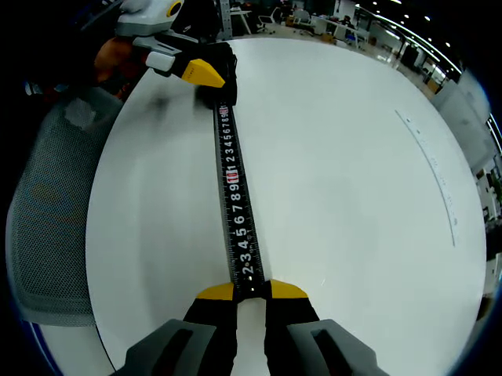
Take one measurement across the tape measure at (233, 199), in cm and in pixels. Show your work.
Physical span ~ 2.2 cm
Edges: (221, 202), (249, 197)
Span in pixels = sqrt((249 - 221)**2 + (202 - 197)**2) = 28 px
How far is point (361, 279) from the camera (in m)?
0.12
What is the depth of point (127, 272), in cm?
12.4
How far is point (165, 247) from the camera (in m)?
0.14
